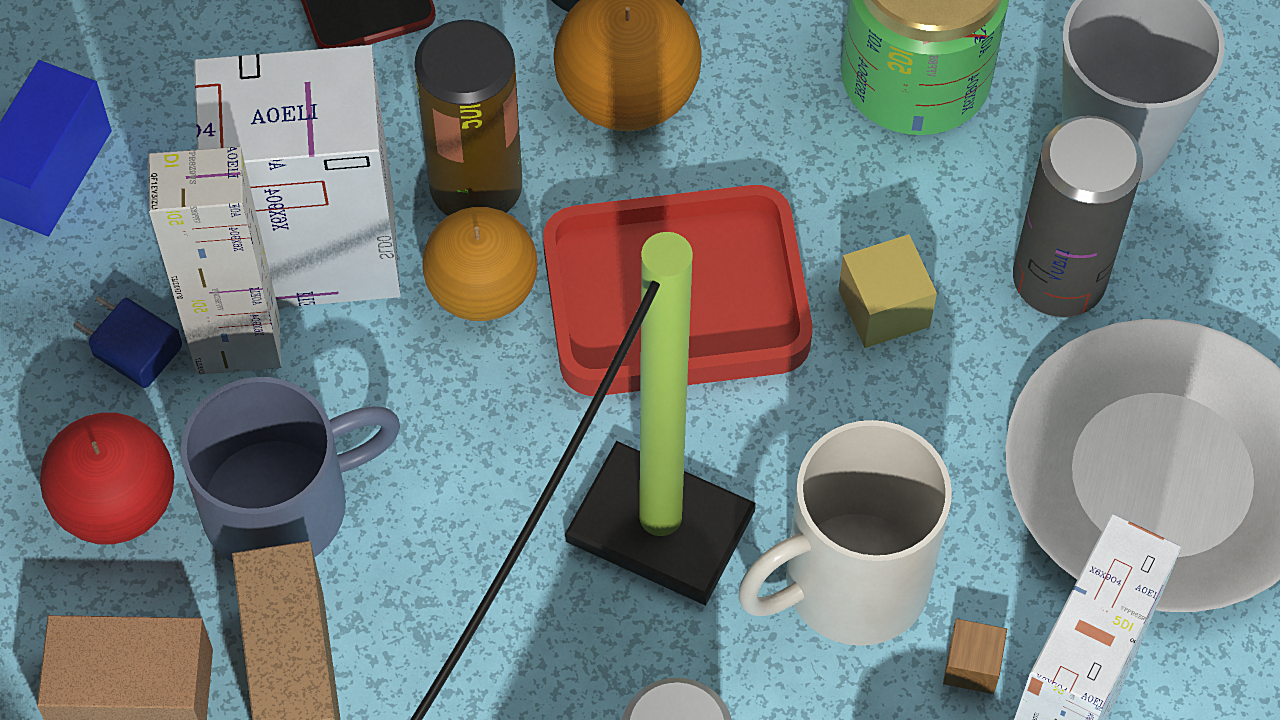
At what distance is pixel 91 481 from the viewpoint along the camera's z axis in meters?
1.493

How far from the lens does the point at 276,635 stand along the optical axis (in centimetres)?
144.3

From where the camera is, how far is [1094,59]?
5.373 feet

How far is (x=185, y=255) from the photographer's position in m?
1.473

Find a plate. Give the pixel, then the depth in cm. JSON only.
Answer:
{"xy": [1155, 454], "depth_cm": 156.6}

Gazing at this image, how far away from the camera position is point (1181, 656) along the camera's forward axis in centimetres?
151.7

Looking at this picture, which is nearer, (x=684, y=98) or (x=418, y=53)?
(x=418, y=53)

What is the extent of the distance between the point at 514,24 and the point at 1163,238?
1.300 feet

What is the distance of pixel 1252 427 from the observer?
157.0 centimetres

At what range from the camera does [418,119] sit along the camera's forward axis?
1666mm

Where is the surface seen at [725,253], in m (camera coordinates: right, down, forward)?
(0.048, -0.060, 1.623)

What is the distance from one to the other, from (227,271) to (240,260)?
0.51 inches

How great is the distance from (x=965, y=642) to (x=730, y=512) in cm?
14.4

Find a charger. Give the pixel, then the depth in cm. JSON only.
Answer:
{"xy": [133, 341], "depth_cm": 157.5}

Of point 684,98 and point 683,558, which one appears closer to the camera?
point 683,558

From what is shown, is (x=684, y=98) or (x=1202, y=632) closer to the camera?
(x=1202, y=632)

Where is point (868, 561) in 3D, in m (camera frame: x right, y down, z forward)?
(0.112, 0.099, 1.420)

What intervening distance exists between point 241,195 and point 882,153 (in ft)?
1.328

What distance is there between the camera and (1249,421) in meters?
1.571
